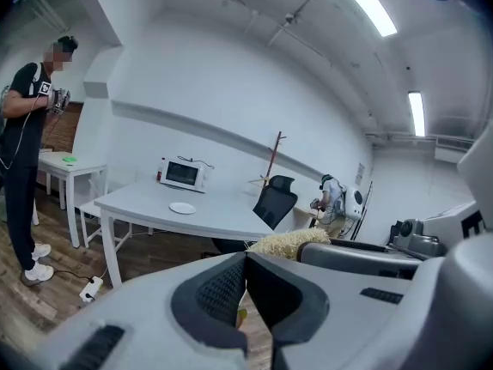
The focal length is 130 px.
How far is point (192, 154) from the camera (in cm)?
148.3
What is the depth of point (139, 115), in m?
1.172
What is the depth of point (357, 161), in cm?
245.5
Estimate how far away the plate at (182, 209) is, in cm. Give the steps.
Physical size ≈ 14.4 cm
Opposite edges: (169, 208), (195, 208)
Apparent size = 195 − 169 = 26 px
Depth = focal length × physical size / apparent size = 130 × 14.4 / 26 = 72.0 cm
